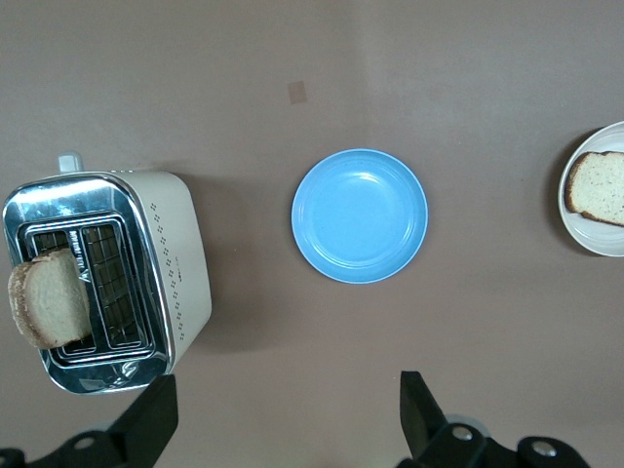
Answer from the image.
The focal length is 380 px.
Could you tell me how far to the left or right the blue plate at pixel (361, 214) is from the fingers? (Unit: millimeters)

Right: 79 mm.

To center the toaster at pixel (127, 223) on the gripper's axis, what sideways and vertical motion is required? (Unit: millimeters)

Left: 187 mm, up: 57 mm.

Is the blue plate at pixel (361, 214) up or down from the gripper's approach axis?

Up.

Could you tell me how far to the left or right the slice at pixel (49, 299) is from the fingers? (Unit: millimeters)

Left: 264 mm.

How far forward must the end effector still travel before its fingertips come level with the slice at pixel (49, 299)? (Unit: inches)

8.7 in.

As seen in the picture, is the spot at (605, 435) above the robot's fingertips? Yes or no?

No.

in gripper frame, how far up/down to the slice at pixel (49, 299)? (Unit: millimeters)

Down: 21 mm.

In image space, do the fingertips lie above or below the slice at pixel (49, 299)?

Below.

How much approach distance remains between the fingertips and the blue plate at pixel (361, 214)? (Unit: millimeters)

410 mm.

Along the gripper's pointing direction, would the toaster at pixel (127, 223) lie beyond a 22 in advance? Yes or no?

No.

